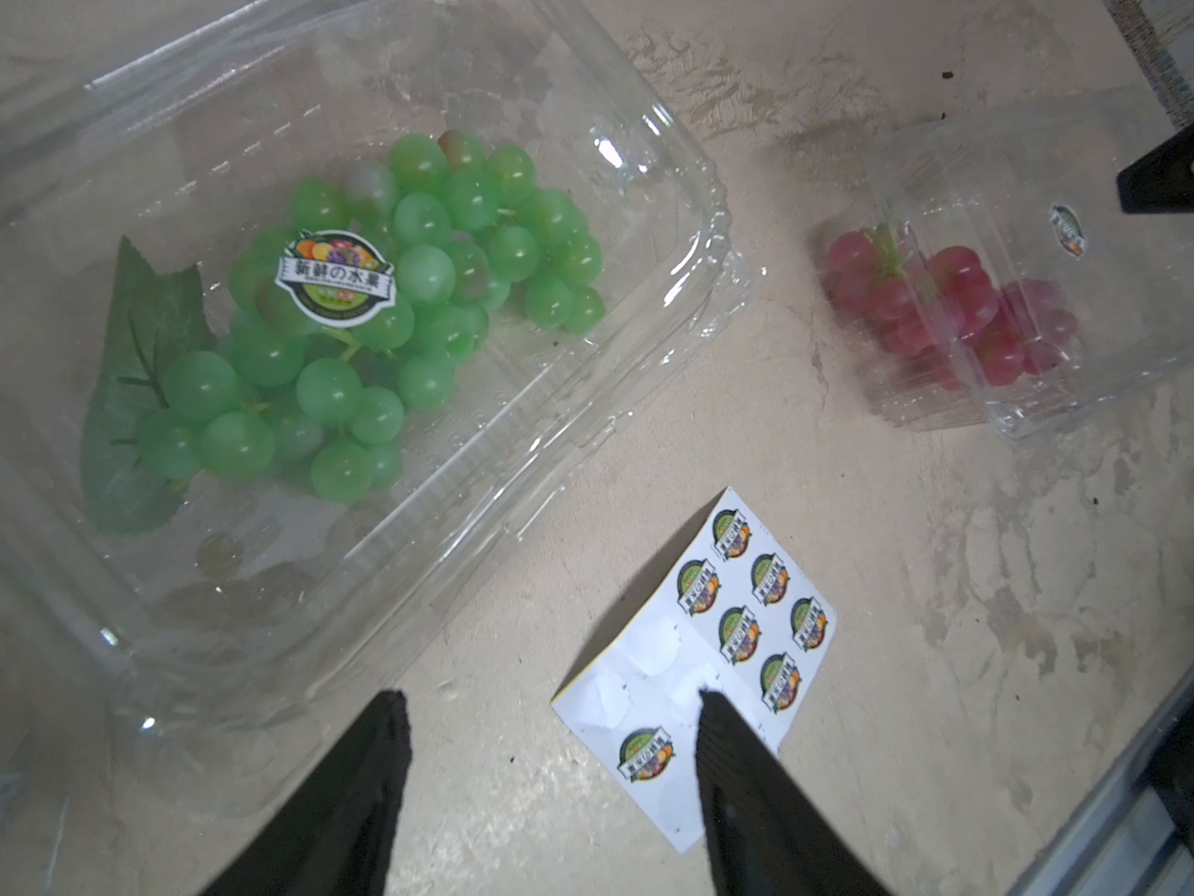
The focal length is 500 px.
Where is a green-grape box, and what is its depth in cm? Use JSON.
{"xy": [561, 433], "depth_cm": 21.0}
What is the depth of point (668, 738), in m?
0.196
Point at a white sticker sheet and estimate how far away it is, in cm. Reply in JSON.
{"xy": [739, 644], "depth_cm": 20.6}
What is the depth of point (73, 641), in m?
0.157
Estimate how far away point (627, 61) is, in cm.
25.5
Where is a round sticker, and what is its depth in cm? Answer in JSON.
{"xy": [335, 277], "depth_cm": 11.5}
